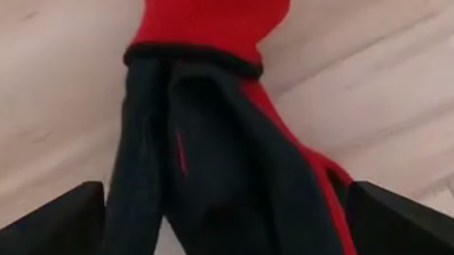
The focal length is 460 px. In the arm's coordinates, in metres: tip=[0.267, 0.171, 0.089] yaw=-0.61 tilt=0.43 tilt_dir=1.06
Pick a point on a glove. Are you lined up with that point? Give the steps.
Glove: pixel (217, 171)
Where the gripper would land: (224, 192)
Offset right in the picture ≈ -0.002 m
Offset up in the picture ≈ 0.008 m
Picture right, in the arm's axes = (cos(yaw), sin(yaw)) = (cos(-0.61), sin(-0.61)) = (0.820, -0.573)
Picture up, in the arm's axes = (-sin(yaw), cos(yaw)) = (0.573, 0.820)
Move = offset right · picture right + offset up · picture up = -0.002 · (0.820, -0.573) + 0.008 · (0.573, 0.820) = (0.003, 0.008) m
Goal = tip + move = (0.267, 0.171) + (0.003, 0.008) = (0.270, 0.179) m
Length of the move = √(0.003² + 0.008²) = 0.009 m
Lined up (within 0.02 m)? 0.009 < 0.02, so yes
